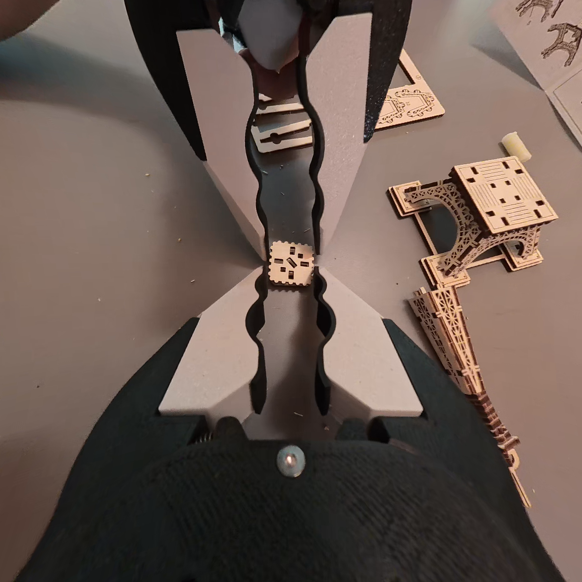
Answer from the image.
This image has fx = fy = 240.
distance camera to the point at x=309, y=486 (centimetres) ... 4.6
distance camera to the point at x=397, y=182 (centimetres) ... 18.7
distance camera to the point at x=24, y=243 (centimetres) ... 15.4
